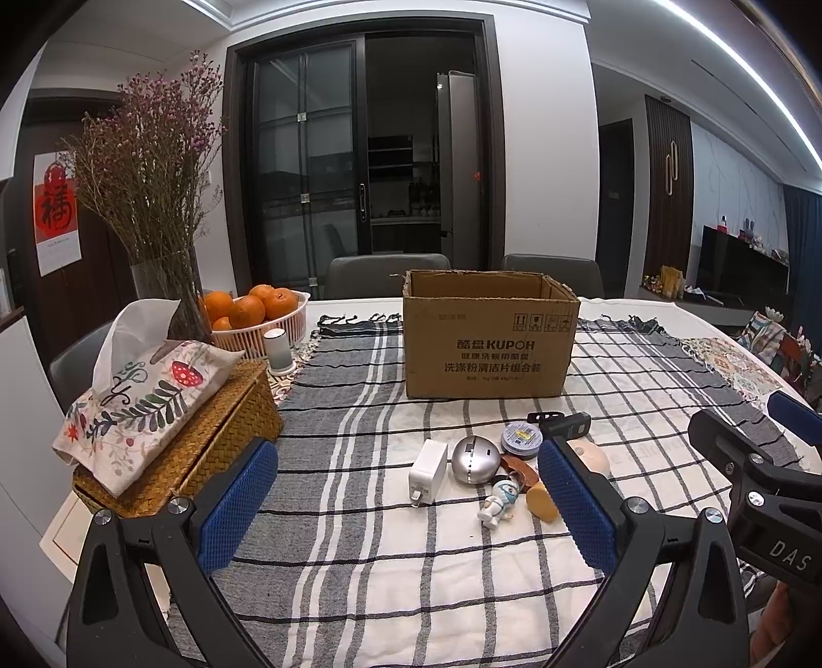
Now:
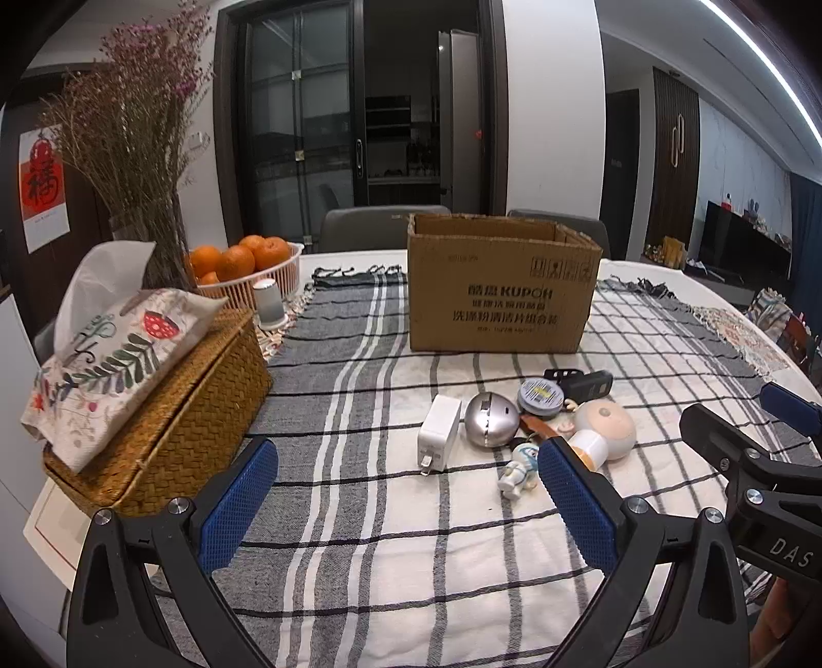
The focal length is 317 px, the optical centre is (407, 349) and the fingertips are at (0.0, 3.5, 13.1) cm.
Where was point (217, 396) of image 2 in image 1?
[236, 437]
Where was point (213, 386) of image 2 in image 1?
[234, 428]
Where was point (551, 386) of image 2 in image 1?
[532, 428]
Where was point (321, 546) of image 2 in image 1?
[325, 565]
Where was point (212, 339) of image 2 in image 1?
[231, 387]
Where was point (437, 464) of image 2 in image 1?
[426, 498]
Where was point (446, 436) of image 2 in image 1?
[432, 474]
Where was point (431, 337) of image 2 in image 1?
[425, 387]
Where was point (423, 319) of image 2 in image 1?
[418, 371]
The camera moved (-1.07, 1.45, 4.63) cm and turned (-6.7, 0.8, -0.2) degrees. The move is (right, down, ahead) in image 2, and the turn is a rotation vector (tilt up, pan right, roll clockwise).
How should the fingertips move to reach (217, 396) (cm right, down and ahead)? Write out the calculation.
Match in image 1: (236, 437)
Lens distortion: too large to triangulate
Depth ≈ 23.6 cm
Right of the camera ≈ -16.5 cm
Down from the camera ≈ 4.1 cm
Offset = (right, down, depth) − fingertips = (-16.5, 4.1, 23.6) − (0.0, 3.5, 13.1) = (-16.5, 0.6, 10.5) cm
Would the fingertips close on that exact spot? no
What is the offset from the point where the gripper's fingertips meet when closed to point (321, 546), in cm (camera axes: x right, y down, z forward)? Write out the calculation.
Match in image 1: (325, 565)
Lens distortion: too large to triangulate
Depth ≈ 19.4 cm
Right of the camera ≈ -6.3 cm
Down from the camera ≈ 14.5 cm
Offset = (right, down, depth) − fingertips = (-6.3, 14.5, 19.4) − (0.0, 3.5, 13.1) = (-6.3, 11.0, 6.3) cm
Would the fingertips close on that exact spot? no
